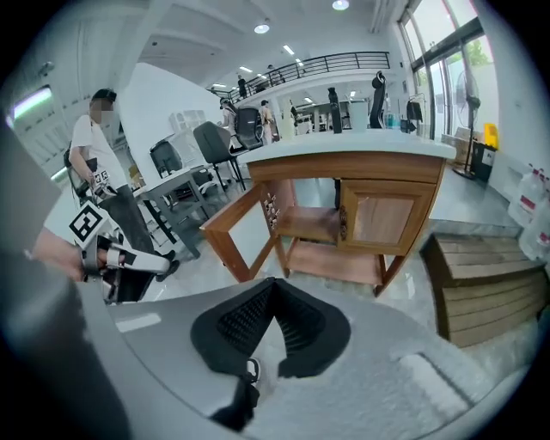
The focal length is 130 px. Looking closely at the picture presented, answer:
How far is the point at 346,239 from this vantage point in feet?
1.393

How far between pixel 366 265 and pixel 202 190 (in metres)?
1.922

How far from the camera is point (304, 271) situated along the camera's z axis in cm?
70.8

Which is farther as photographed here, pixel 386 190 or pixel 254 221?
pixel 254 221

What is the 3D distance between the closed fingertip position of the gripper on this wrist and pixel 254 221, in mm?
333

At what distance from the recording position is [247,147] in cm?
153.8

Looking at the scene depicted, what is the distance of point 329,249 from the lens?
77.9 centimetres

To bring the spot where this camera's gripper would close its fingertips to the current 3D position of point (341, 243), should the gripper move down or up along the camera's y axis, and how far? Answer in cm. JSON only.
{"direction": "down", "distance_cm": 4.3}

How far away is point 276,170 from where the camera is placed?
0.381 metres

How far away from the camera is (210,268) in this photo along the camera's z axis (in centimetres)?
99.7

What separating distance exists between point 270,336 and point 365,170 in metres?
0.842

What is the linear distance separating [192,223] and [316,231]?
1.378 meters

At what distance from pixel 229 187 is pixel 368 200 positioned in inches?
68.19

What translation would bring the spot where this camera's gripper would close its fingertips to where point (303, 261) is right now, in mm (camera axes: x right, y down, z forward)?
(166, 216, 651)

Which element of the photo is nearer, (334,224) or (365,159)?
(365,159)

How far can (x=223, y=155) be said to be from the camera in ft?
3.940

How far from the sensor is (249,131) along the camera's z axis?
160.0cm

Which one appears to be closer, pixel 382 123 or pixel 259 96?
pixel 382 123

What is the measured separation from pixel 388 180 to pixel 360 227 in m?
0.173

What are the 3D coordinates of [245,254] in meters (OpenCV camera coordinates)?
(-0.102, 0.119, 0.396)

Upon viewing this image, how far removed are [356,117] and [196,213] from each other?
1.798 m

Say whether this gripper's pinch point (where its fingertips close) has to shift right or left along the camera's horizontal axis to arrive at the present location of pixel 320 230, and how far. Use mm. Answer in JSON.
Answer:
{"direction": "right", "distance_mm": 189}

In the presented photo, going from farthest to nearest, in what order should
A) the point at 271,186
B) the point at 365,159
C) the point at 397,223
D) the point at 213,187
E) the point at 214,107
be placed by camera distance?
the point at 214,107 > the point at 213,187 > the point at 271,186 > the point at 397,223 > the point at 365,159

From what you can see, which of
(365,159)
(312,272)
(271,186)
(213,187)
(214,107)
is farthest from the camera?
(214,107)

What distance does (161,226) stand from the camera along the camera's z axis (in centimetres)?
122.2

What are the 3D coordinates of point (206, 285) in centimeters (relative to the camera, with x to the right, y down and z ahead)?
(-55.0, 53.1, 86.8)

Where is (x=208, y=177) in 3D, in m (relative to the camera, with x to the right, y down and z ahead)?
(-1.036, -0.599, 1.767)
